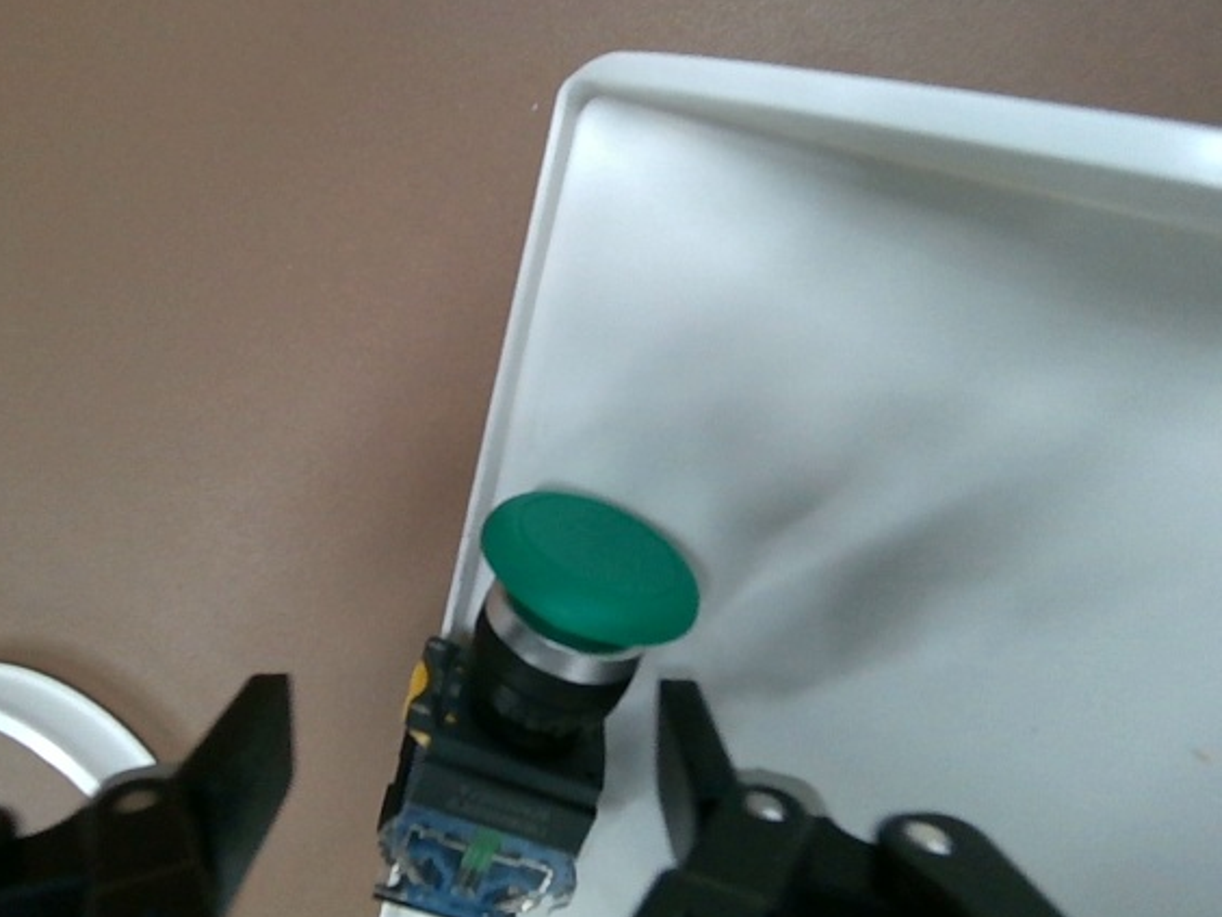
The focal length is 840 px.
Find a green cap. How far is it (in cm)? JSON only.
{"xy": [599, 582], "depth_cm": 13.9}
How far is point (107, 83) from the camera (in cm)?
25.1
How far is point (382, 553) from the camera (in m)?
0.269
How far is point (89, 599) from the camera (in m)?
0.310
